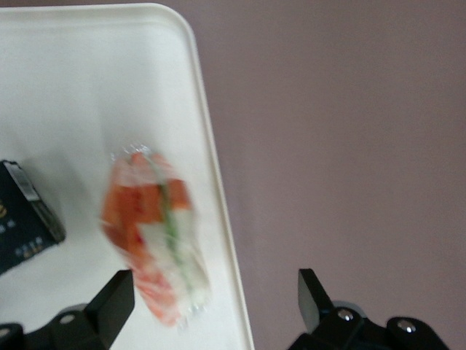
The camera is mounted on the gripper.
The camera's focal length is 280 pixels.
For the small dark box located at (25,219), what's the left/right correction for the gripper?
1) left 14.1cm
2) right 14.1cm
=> 1
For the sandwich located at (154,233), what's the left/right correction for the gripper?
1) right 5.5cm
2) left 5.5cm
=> 2
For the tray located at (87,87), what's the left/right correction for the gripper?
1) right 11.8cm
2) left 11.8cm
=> 2
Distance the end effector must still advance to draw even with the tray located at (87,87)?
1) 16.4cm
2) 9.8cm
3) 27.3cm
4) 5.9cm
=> 2
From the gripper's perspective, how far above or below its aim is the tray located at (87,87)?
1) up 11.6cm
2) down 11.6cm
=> 1
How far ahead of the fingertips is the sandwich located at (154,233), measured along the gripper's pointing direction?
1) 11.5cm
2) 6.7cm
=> 2
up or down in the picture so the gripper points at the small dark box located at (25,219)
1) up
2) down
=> 1
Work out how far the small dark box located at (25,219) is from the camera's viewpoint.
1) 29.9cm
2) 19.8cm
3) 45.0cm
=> 2
